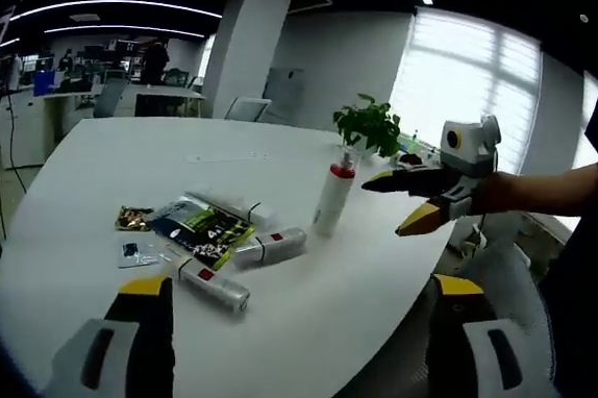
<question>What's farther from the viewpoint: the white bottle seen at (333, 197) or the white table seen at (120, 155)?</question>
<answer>Looks like the white table.</answer>
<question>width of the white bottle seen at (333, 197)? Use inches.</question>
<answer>That'd be about 1.7 inches.</answer>
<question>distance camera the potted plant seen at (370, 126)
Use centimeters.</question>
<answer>The camera is 102.4 centimeters from the potted plant seen at (370, 126).</answer>
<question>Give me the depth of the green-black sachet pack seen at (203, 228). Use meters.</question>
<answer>It's about 0.320 meters away.</answer>
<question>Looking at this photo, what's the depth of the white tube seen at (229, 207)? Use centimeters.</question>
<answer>About 37.8 centimeters from the camera.</answer>
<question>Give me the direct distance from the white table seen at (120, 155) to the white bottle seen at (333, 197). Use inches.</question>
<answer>That's roughly 22.3 inches.</answer>
